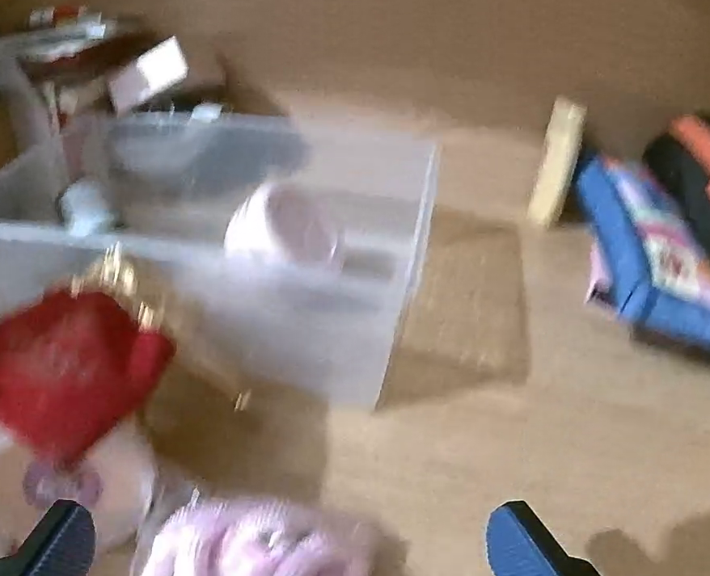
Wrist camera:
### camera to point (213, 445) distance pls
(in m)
Approx. 0.202 m.

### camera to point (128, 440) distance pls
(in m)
Approx. 0.150 m.

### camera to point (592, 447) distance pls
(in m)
Approx. 0.218 m.

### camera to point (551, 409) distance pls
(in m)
Approx. 0.235 m.

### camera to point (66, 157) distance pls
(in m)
Approx. 0.308 m.

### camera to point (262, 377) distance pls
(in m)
Approx. 0.229 m.

